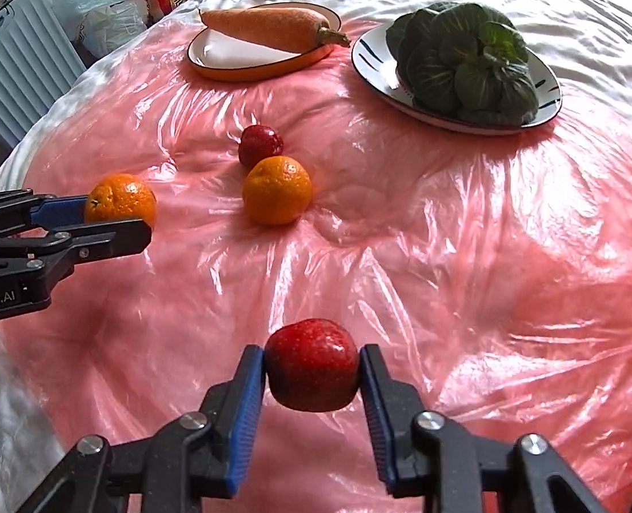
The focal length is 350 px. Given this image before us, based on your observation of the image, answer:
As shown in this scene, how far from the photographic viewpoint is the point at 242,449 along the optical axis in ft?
0.250

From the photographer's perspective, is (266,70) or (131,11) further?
(131,11)

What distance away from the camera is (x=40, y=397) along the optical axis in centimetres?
16.4

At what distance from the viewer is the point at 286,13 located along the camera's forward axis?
0.931ft

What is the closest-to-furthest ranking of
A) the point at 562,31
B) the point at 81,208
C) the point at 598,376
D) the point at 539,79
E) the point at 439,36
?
the point at 598,376 < the point at 81,208 < the point at 439,36 < the point at 539,79 < the point at 562,31

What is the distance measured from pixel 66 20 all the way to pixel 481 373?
1.706 meters

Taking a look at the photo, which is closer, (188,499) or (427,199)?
(188,499)

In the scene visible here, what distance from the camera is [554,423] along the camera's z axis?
0.125 metres

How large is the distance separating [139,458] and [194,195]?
202 millimetres

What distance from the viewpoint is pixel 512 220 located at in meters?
0.185

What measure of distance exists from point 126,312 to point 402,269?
0.161 metres

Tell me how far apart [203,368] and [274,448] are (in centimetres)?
5.4

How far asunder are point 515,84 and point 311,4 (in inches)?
11.43

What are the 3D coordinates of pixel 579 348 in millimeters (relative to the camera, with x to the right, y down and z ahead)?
(137, 47, 141)

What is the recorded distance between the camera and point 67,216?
168 millimetres

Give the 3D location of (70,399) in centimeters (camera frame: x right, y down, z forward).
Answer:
(-14.8, 8.5, 16.1)

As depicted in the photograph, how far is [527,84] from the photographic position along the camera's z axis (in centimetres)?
19.7

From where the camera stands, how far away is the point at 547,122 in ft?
0.701

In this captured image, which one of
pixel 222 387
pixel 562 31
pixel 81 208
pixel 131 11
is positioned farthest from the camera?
pixel 131 11

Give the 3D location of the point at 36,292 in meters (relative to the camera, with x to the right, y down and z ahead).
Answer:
(-0.103, 0.013, 0.099)

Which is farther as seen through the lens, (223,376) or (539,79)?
(539,79)

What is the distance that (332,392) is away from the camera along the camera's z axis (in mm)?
107

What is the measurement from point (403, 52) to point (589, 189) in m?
0.170
